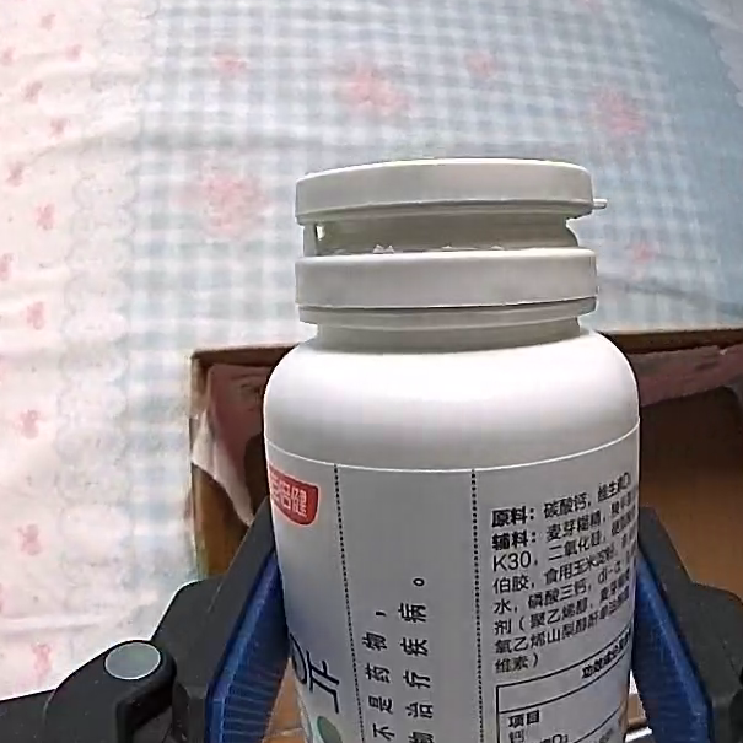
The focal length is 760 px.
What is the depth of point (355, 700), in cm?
8.0
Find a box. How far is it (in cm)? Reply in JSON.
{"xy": [696, 462], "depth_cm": 42.9}
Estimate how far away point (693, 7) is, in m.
0.563
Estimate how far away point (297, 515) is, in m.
0.083
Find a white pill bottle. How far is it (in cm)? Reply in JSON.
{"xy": [451, 440], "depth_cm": 7.4}
